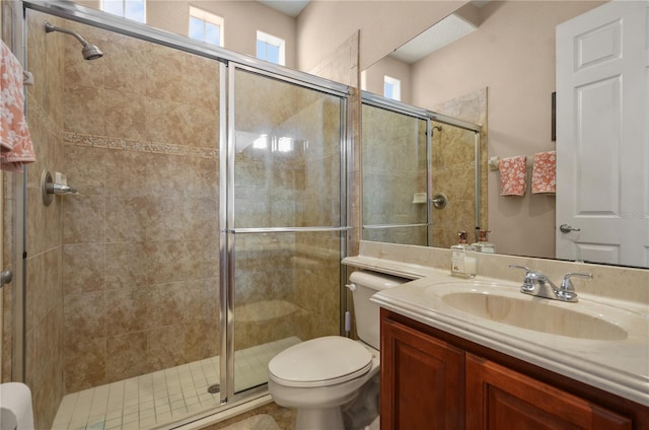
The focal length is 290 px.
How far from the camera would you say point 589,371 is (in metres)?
0.54

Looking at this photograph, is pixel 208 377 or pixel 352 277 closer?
pixel 352 277

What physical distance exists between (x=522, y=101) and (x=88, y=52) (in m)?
1.99

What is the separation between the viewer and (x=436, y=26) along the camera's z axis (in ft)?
4.94

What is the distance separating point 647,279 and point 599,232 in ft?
0.57

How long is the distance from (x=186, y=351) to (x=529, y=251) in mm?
2347

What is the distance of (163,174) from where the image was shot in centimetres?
217

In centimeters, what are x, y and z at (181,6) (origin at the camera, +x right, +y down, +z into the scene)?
(-112, -163, 227)

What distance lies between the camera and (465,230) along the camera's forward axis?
1359 mm

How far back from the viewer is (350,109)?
6.70 ft

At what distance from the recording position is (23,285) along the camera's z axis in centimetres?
118

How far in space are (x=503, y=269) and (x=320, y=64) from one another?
208 cm

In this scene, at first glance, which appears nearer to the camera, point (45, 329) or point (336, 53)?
point (45, 329)

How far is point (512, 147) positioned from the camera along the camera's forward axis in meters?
1.19

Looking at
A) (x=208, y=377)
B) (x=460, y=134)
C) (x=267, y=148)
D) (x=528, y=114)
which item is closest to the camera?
(x=528, y=114)

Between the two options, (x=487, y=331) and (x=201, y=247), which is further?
(x=201, y=247)

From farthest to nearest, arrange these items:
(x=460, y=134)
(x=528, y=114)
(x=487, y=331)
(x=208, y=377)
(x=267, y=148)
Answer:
(x=208, y=377)
(x=267, y=148)
(x=460, y=134)
(x=528, y=114)
(x=487, y=331)

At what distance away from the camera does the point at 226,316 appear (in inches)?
64.6

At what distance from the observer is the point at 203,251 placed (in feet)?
7.61

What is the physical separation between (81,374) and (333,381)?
1.80 meters

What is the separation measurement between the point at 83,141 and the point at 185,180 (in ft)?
2.10

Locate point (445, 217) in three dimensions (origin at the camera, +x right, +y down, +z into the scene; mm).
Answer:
(612, 13, 1470)

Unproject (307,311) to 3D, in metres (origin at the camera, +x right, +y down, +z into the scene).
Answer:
(-0.11, 0.66, 1.98)
